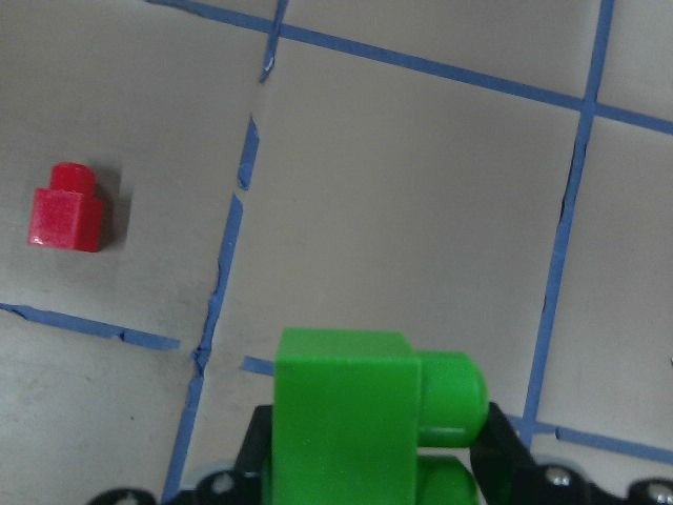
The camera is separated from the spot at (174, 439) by 0.34 meters.
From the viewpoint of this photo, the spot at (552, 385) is 0.36 meters away.
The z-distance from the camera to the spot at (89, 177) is 0.33 meters.
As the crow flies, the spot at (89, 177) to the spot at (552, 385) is 0.36 meters.
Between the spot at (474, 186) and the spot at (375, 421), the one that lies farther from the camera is the spot at (474, 186).
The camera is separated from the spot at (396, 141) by 0.36 meters.
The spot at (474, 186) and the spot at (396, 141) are 0.07 meters apart.
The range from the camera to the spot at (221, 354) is 0.35 meters.
